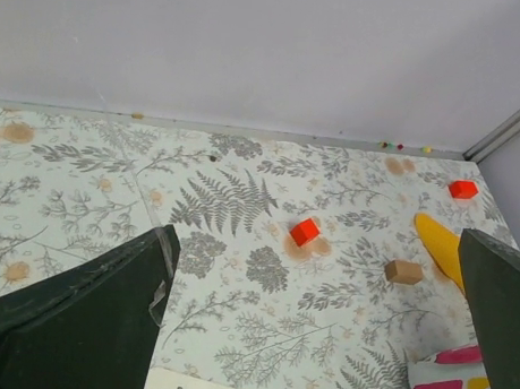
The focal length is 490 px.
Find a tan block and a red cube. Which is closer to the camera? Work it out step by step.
Tan block: pixel (402, 271), depth: about 70.1 cm
Red cube: pixel (462, 189), depth: about 91.3 cm
Depths: 70.1 < 91.3
Closer: tan block
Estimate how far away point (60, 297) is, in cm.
8.9
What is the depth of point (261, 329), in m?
0.558
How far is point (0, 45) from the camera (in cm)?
49.3
